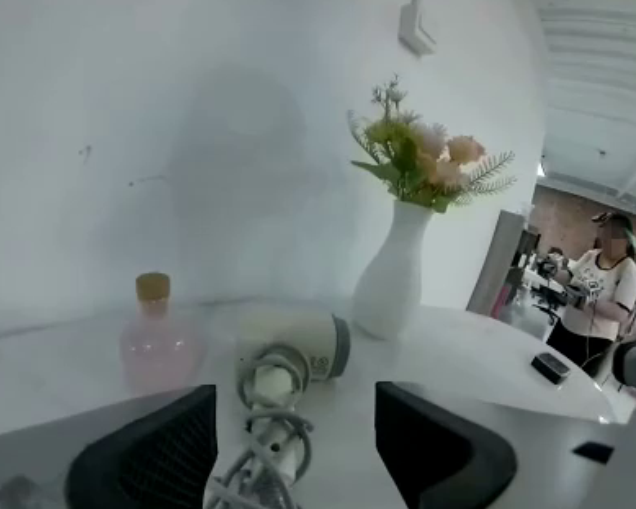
Is the point at (x=515, y=202) nearer to the camera than the point at (x=322, y=421), or the other way round? Tell me briefly.
Answer: the point at (x=322, y=421)
delta depth the point at (x=499, y=287) vs the hair dryer @ (x=301, y=346)? Tell me briefly.
Answer: 90.2 cm more distance.
what is distance of the point at (x=162, y=324) to the camera
Answer in a sentence.
Answer: I'd estimate 19.4 cm.
Find the depth of the point at (x=465, y=270). Tell me briefly.
Answer: 102.7 cm or so.
Give me the range from the camera to the point at (x=149, y=54). Tell me briefly.
Answer: Looks like 20.7 cm.
How far off is the hair dryer @ (x=301, y=346) from the point at (x=162, y=324)? Tell me briefly.
Answer: Around 13.2 cm, point to point.
Straight-line distance, the point at (x=322, y=421) to the point at (x=149, y=54)? Tell me briefly.
Answer: ~44.4 cm
distance from camera to the point at (x=396, y=372)? Answer in a sentence.
Answer: I'd estimate 29.7 cm.
